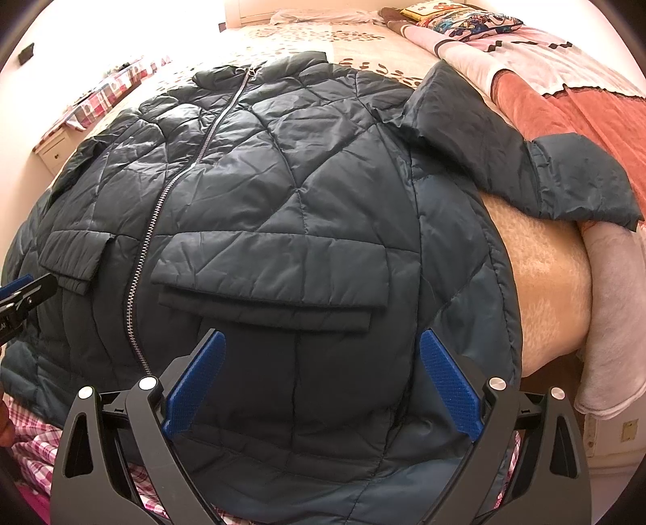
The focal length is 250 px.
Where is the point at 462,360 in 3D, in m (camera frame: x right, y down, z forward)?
(0.052, 0.036, 0.078)

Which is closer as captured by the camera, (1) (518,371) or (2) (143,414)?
(2) (143,414)

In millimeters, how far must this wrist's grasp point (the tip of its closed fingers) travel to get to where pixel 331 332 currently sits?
4

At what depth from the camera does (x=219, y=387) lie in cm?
13.1

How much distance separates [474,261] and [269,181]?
0.499 feet

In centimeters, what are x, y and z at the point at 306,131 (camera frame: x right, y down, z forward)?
(-1.6, -12.7, 21.5)

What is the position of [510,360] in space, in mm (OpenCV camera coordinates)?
(111, 56, 109)

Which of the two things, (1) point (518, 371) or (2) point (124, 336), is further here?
(2) point (124, 336)

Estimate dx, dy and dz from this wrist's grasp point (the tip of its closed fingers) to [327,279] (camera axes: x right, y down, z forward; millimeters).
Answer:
(1, -29, 5)

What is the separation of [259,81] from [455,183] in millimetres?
324

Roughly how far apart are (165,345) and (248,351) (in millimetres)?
60

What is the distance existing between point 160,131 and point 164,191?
0.15m

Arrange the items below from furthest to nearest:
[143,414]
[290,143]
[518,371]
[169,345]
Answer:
[290,143] > [169,345] > [518,371] > [143,414]

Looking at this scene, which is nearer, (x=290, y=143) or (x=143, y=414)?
(x=143, y=414)

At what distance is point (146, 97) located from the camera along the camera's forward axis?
1.339ft

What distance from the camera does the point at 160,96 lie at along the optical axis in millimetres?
302

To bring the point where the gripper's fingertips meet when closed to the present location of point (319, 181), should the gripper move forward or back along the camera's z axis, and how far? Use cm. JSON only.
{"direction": "forward", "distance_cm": 4.6}

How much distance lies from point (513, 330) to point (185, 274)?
19.9 centimetres

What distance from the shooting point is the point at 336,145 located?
0.20 metres

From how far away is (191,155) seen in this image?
22.3 cm

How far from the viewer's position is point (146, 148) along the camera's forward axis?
225 millimetres

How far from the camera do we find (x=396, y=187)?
0.18 m

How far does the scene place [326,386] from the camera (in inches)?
5.03

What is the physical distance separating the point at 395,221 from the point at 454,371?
109mm

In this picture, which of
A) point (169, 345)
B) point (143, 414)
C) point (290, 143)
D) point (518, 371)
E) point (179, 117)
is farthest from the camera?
point (179, 117)

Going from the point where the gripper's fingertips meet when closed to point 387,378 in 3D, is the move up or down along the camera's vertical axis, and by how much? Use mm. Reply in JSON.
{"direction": "down", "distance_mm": 27}

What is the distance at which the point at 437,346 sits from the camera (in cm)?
9.0
